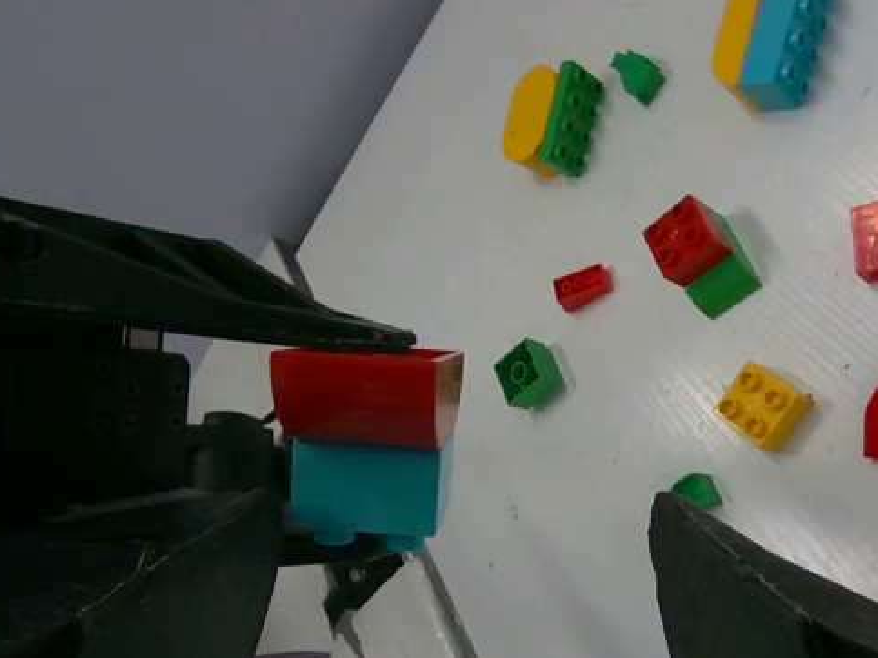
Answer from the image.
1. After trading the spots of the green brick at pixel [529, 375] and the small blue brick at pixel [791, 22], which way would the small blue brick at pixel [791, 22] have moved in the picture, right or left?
left
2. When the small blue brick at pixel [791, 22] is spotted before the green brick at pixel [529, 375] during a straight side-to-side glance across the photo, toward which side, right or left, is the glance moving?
left
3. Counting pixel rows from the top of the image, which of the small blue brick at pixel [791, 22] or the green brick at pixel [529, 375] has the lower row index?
the small blue brick
